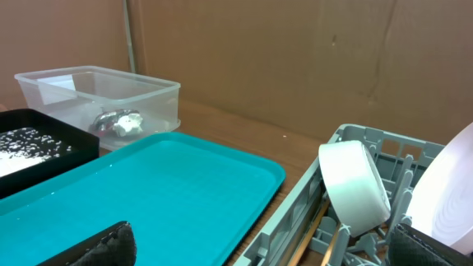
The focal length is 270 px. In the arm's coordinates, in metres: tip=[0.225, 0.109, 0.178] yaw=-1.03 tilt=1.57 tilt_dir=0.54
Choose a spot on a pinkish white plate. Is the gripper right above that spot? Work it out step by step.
Pinkish white plate: at (470, 189)
Where the gripper would land: below the picture
Error right in the picture ≈ 0.227 m
Error up in the picture ≈ 0.158 m
Picture right, in the arm's axes = (cos(yaw), sin(yaw)) = (cos(-1.03), sin(-1.03)) = (0.515, -0.857)
Picture up, in the arm's axes = (-sin(yaw), cos(yaw)) = (0.857, 0.515)
Move = error right × picture right + error up × picture up = 0.227 × (0.515, -0.857) + 0.158 × (0.857, 0.515) = (0.252, -0.113) m
Target = tip + move = (0.225, 0.109) + (0.252, -0.113) = (0.477, -0.004) m
Length of the move = √(0.252² + (-0.113)²) = 0.276 m
Lined up (within 0.02 m)? 0.276 ≥ 0.02, so no
